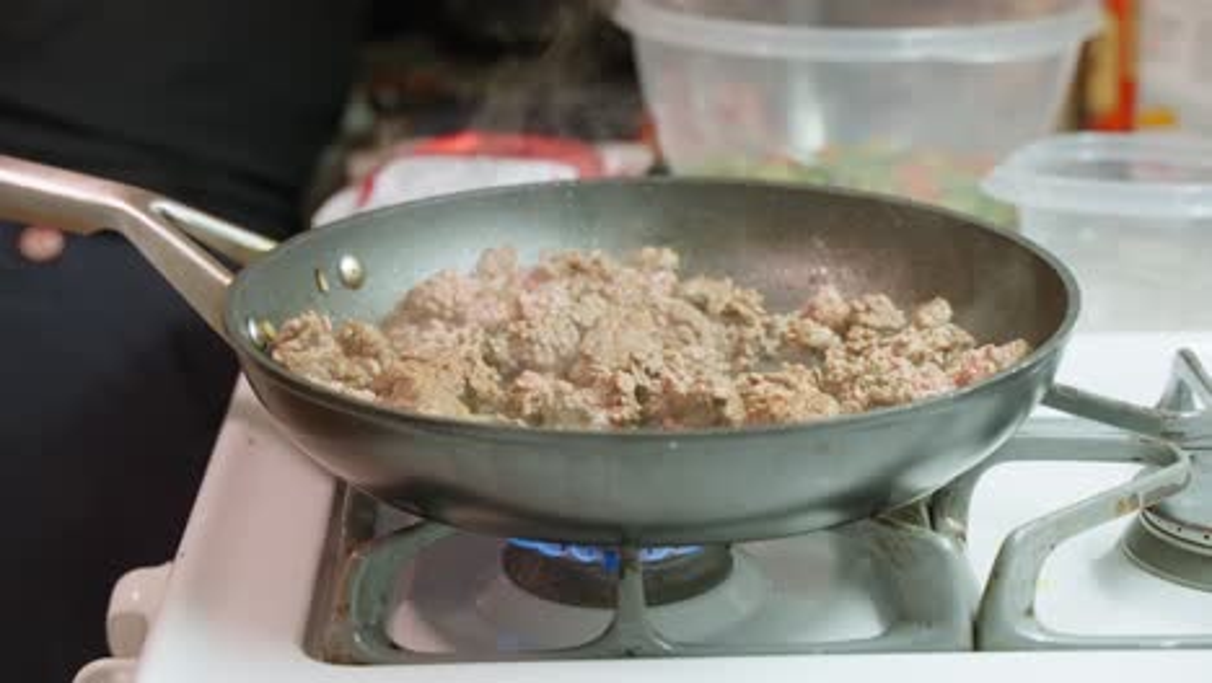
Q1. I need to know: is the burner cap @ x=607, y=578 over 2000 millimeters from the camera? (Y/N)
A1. N

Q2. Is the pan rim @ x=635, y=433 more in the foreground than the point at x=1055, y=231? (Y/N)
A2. Y

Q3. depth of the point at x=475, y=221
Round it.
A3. approx. 104 centimeters

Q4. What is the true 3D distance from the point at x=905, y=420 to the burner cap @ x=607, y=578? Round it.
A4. approx. 16 centimeters

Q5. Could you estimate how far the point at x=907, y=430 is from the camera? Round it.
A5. approx. 78 centimeters

